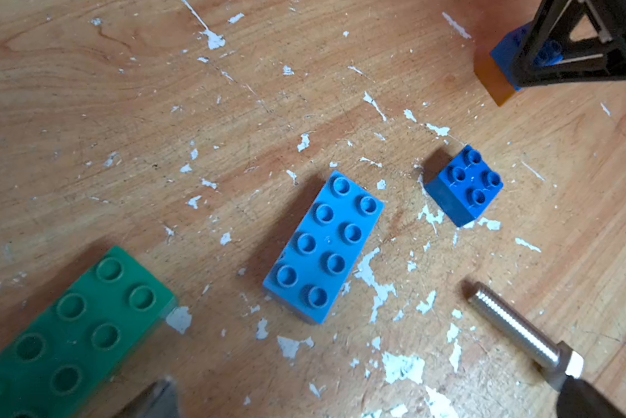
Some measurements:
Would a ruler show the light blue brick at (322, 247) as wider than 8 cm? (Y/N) N
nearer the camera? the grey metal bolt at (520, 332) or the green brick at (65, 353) The closer one is the green brick.
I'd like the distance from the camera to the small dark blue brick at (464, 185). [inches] 8.7 in or so.
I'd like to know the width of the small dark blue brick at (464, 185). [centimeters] My estimate is 3.7 cm.
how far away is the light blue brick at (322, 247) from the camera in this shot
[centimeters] Looks like 18.0 cm.
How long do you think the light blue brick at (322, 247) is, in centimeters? About 6.5 cm.
